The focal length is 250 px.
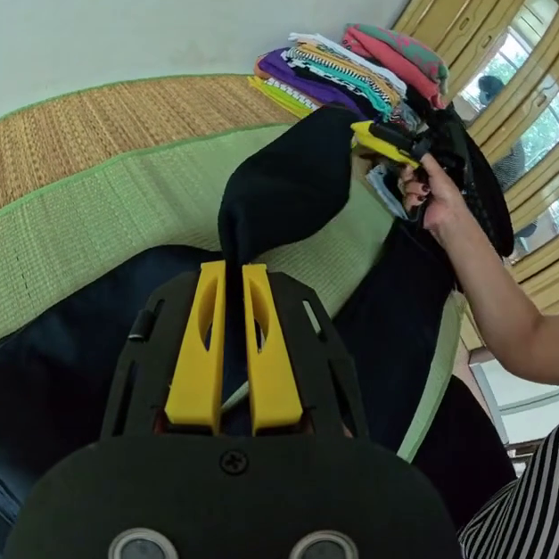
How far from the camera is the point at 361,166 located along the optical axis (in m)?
0.558

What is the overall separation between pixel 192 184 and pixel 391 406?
414 millimetres

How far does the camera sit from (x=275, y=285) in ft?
0.353

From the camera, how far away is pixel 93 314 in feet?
0.643

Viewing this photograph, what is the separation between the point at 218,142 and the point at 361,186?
31.2 centimetres

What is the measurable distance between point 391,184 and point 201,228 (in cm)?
45.1

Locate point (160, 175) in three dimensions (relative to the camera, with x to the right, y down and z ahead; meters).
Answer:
(-0.162, -0.147, 0.305)

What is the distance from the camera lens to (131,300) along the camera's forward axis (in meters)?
0.217

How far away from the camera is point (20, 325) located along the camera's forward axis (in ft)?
0.524

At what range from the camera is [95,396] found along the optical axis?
6.69 inches

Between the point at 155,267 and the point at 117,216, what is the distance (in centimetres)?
9.9

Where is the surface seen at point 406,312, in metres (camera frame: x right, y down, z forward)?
(0.210, 0.054, 0.389)

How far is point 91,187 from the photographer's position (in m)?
0.251

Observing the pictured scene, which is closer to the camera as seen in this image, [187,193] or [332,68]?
[187,193]

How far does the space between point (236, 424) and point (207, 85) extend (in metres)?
0.654

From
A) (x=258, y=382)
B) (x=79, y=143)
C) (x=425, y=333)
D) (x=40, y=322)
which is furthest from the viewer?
(x=425, y=333)

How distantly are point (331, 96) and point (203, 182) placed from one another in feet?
1.363

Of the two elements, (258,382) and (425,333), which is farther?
(425,333)

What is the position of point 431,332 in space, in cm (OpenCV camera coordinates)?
(27.4, 9.2, 40.3)

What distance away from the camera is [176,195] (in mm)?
303

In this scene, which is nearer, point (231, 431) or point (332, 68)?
point (231, 431)

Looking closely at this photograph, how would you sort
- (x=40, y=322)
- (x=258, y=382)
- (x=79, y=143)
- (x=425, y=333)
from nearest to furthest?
1. (x=258, y=382)
2. (x=40, y=322)
3. (x=79, y=143)
4. (x=425, y=333)

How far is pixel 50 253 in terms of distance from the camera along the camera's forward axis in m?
0.199
